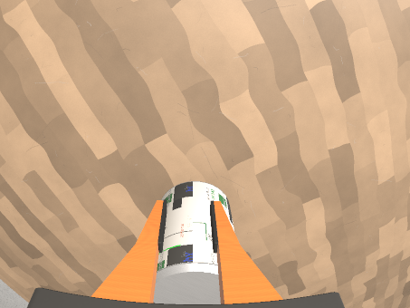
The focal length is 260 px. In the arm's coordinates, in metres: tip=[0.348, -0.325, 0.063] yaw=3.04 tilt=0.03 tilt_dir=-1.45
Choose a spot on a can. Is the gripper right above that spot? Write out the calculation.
Can: pixel (189, 247)
Going straight down, the gripper lands at: (190, 134)
Error right in the picture ≈ 0.001 m
Error up in the picture ≈ -0.048 m
Picture right, in the arm's axes = (cos(yaw), sin(yaw)) = (cos(3.04), sin(3.04)) = (-0.995, 0.101)
Picture up, in the arm's axes = (-sin(yaw), cos(yaw)) = (-0.101, -0.995)
Move = error right * picture right + error up * picture up = 0.001 * (-0.995, 0.101) + (-0.048) * (-0.101, -0.995) = (0.004, 0.048) m
Target = tip + move = (0.348, -0.325) + (0.004, 0.048) = (0.352, -0.277) m
Length of the move = sqrt(0.004^2 + 0.048^2) = 0.048 m
Lined up (within 0.02 m)? 0.048 >= 0.02, so no
